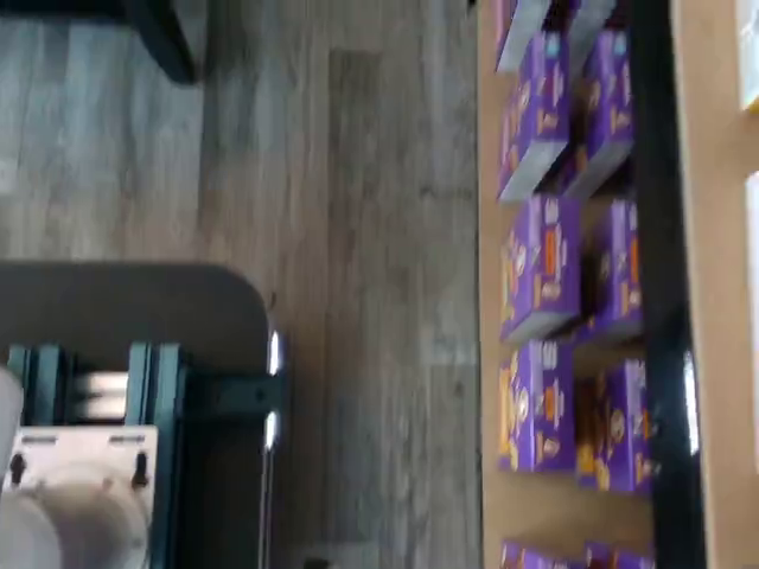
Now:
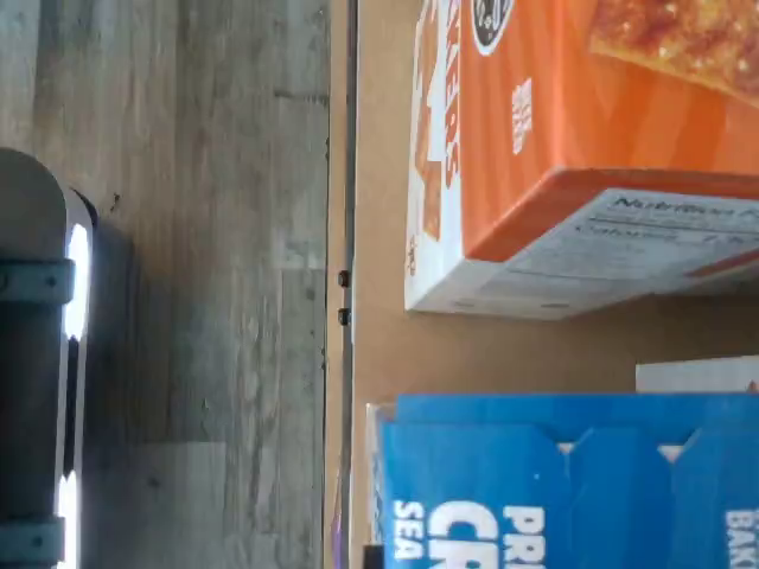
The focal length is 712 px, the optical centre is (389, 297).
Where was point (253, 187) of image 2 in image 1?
[401, 284]
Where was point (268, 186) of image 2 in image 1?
[416, 283]
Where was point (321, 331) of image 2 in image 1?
[472, 429]
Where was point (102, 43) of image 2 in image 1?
[260, 150]
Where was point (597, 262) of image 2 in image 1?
out of view
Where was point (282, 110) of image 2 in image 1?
[428, 207]
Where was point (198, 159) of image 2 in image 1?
[349, 258]
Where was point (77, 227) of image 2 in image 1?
[273, 337]
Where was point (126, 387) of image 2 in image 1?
[282, 484]
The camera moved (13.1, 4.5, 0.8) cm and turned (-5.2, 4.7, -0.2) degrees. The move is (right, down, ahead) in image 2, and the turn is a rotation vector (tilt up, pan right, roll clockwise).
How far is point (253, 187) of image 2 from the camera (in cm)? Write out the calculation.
Same point in image 1: (401, 284)
Lens distortion: small
With the camera's turn undone = (401, 284) rotated by (5.2, -4.7, 0.2) degrees = (343, 219)
Parallax in x = 343 - 253 = 90 px
Pixels from centre = 343 - 389 = -46 px
Depth = (focal length * move right - pixels from centre * move ahead) / parallax = (712 * 13.1 - (-46) * 0.8) / 90 = (9327.2 - (-36.8)) / 90 = 9364 / 90 = 104.0 cm
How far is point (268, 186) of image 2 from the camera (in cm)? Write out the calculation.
Same point in image 1: (416, 283)
Lens distortion: small
With the camera's turn undone = (416, 283) rotated by (5.2, -4.7, 0.2) degrees = (358, 218)
Parallax in x = 358 - 268 = 90 px
Pixels from centre = 358 - 389 = -31 px
Depth = (focal length * move right - pixels from centre * move ahead) / parallax = (712 * 13.1 - (-31) * 0.8) / 90 = (9327.2 - (-24.8)) / 90 = 9352 / 90 = 103.9 cm
